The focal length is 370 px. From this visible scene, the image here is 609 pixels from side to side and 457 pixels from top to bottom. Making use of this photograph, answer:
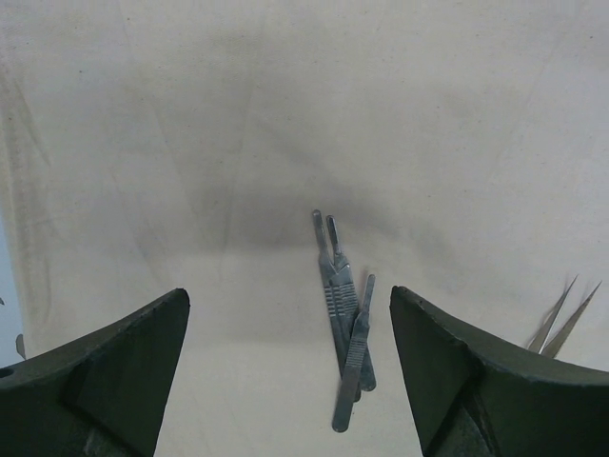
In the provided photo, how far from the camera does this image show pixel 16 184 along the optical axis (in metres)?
0.18

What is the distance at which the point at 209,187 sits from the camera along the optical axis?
18.9 centimetres

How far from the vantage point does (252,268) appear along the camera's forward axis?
0.21m

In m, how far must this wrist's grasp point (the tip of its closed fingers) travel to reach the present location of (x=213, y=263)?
0.07

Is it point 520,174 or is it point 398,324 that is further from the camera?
point 520,174

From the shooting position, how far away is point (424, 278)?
21.5 centimetres

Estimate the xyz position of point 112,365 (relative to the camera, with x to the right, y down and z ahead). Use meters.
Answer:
(-0.048, 0.032, 0.088)

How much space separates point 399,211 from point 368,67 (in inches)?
2.93

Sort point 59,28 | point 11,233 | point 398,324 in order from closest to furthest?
point 398,324, point 59,28, point 11,233

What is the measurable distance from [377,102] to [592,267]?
0.16 meters

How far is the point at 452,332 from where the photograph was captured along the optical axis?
0.312 ft

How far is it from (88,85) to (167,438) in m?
0.23

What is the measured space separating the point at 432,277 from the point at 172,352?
148 millimetres

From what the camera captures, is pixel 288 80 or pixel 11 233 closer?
pixel 288 80

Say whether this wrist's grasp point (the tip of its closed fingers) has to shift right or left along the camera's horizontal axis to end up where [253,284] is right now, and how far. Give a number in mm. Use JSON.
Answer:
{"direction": "left", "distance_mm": 24}

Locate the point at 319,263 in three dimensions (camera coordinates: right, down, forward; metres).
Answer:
(0.005, 0.018, 0.208)

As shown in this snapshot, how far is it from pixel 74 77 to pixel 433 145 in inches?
6.82

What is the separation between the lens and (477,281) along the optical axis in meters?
0.22

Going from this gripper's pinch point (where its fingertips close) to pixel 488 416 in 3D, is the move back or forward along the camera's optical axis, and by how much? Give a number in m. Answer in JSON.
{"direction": "back", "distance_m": 0.077}

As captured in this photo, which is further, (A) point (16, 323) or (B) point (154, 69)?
(A) point (16, 323)

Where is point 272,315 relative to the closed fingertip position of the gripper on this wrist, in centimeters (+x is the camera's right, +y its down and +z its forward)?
(-1.4, 2.5, 7.1)

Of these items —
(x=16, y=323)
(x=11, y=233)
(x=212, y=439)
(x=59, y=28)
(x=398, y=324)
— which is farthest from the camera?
(x=212, y=439)

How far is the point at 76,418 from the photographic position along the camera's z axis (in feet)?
0.24

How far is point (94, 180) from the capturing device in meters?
0.18

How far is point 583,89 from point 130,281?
257mm

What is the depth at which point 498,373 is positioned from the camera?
0.223 ft

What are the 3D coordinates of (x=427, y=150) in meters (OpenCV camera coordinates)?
(0.060, -0.041, 0.188)
